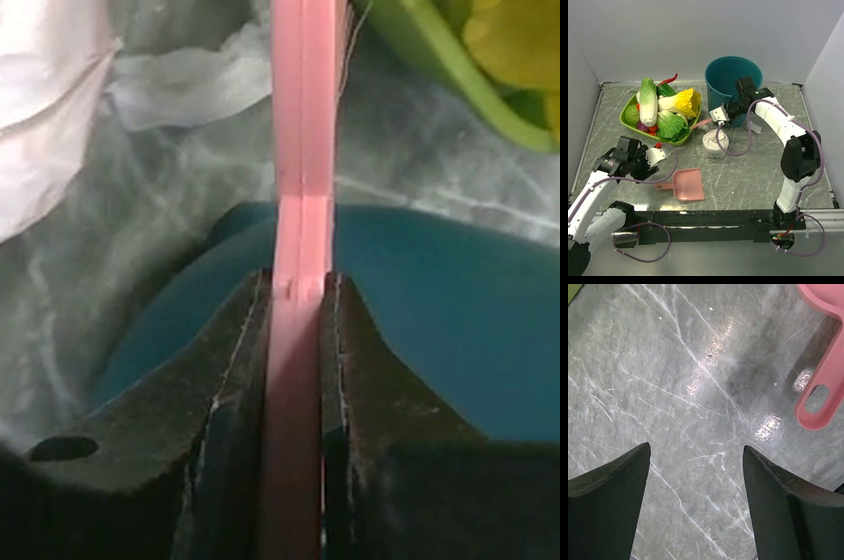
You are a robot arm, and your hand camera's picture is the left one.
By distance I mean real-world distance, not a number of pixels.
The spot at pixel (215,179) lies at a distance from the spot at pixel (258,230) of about 2.0 in.
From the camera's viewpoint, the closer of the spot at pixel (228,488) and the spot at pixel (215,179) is the spot at pixel (228,488).
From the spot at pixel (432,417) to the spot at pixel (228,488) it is 0.9 in.
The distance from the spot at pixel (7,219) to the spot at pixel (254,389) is 3.4 in.
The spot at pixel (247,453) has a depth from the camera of 3.3 in.
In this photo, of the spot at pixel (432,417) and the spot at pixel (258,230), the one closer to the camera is the spot at pixel (432,417).
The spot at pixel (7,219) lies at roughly 6.5 in from the camera.
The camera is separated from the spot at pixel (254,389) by 3.9 in.
